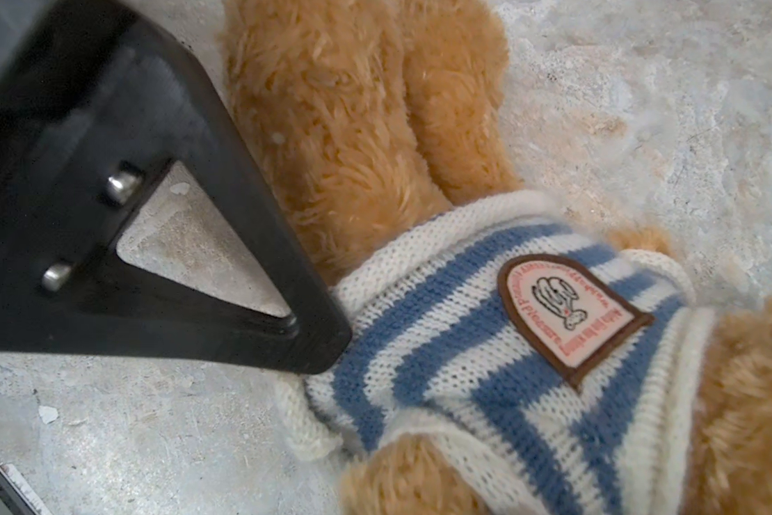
The span of the small brown badge from edge to edge is 0.03m.
